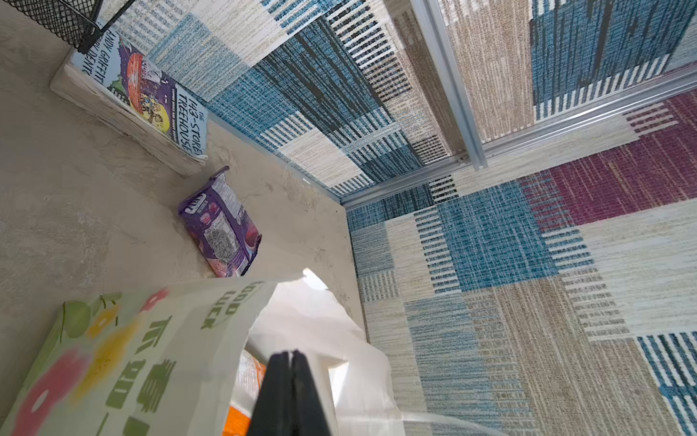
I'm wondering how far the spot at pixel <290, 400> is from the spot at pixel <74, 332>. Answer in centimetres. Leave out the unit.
26.8
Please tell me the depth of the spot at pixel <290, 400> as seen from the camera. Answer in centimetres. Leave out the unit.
7.7
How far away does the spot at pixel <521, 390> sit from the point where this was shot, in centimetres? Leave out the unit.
76.1
